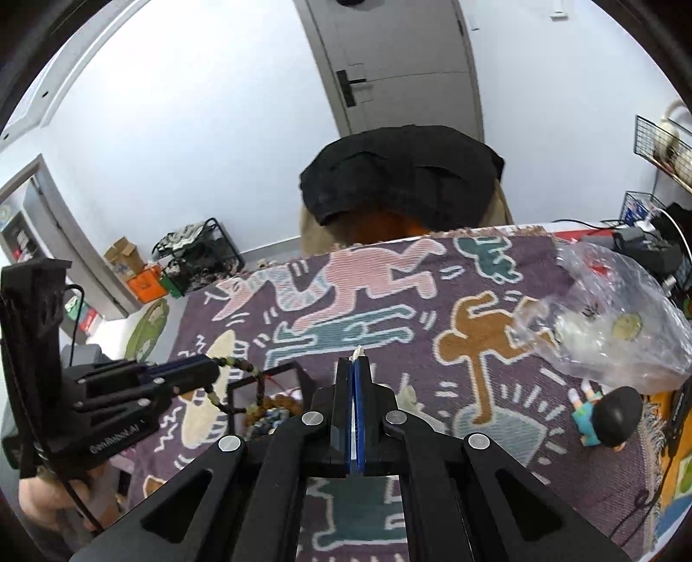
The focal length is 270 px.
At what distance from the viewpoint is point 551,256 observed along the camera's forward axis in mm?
363

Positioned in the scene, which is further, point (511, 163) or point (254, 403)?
point (511, 163)

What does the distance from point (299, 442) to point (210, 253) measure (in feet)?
6.474

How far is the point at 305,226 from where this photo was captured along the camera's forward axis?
25.23 inches

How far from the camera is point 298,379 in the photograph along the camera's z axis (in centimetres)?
28.5

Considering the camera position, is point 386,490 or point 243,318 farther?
point 243,318

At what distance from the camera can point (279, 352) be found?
394 millimetres

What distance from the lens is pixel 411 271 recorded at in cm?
43.6

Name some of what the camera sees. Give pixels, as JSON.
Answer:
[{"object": "crinkled plastic bag", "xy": [614, 320]}]

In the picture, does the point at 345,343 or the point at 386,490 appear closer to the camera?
the point at 386,490

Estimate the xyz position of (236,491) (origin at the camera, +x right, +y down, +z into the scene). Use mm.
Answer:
(-30, 51, 52)

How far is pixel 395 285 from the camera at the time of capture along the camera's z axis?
426 mm

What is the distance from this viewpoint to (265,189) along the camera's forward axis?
159.7 cm

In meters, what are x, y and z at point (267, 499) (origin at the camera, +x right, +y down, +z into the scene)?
(-0.020, 0.048, 0.048)

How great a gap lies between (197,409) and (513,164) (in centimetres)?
157.5

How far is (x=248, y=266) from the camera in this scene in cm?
197.6

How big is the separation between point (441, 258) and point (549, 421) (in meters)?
0.304

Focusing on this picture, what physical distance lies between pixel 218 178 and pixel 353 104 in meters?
0.987
